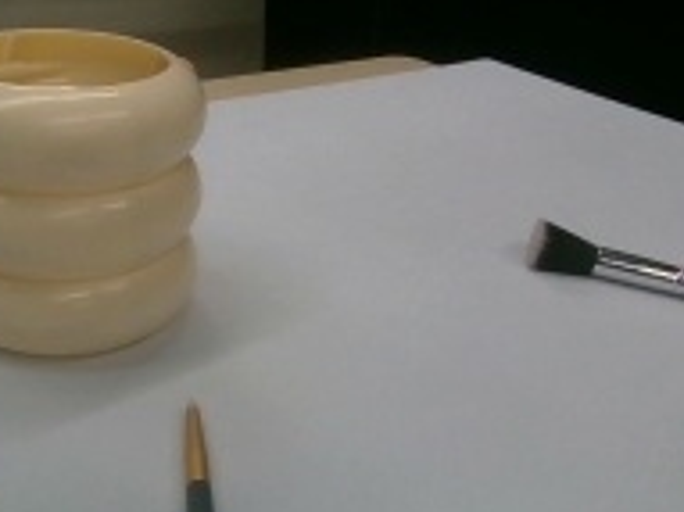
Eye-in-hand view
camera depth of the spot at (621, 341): 0.339 meters.
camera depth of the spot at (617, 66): 1.212 meters.
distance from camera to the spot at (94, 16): 1.641 meters.
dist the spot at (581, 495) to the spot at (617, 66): 1.076 meters.
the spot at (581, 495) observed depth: 0.252 meters.
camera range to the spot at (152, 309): 0.276 meters.
